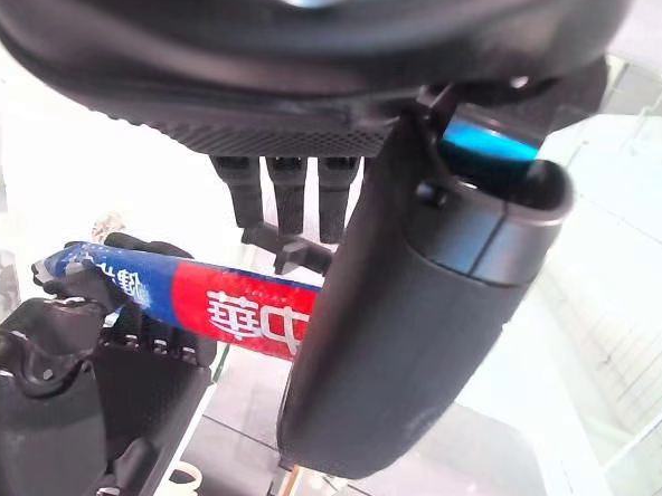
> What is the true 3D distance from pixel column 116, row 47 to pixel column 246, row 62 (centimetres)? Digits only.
1.7
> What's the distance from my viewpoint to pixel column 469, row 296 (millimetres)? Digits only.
52
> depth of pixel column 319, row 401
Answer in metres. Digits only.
0.076
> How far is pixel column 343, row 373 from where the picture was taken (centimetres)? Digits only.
6.8
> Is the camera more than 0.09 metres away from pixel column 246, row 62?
No
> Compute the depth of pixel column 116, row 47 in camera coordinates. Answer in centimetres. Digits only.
4.6
